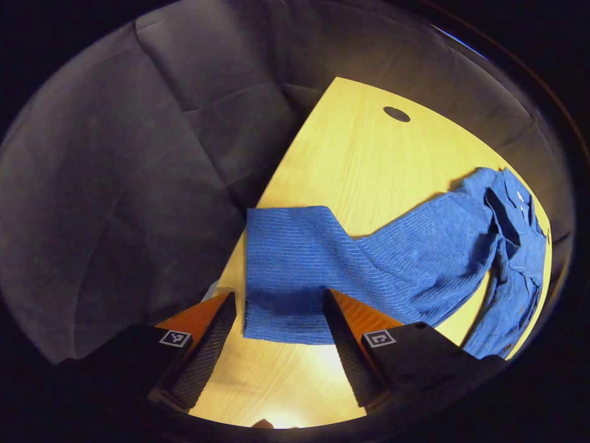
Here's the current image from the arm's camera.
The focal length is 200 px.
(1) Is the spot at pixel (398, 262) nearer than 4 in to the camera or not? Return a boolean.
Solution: False
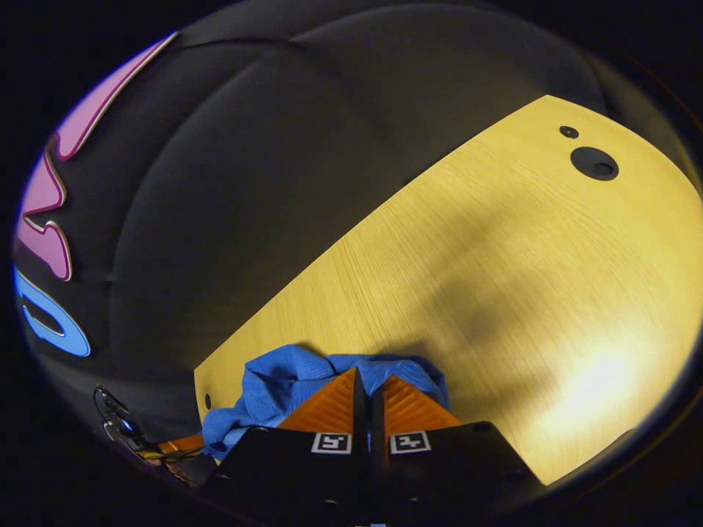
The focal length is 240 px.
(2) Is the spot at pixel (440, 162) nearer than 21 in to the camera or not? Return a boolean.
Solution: True
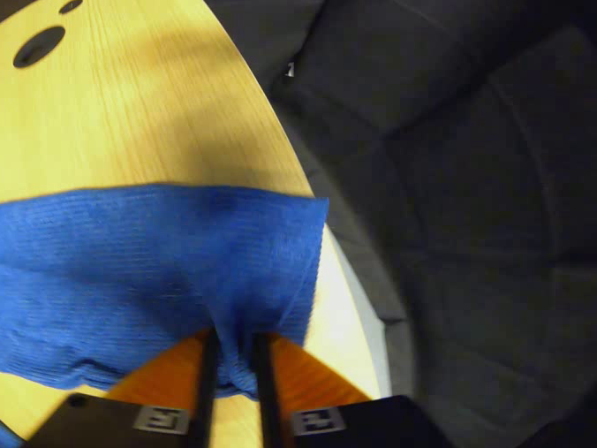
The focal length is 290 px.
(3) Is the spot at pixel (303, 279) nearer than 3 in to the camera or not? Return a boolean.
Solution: False
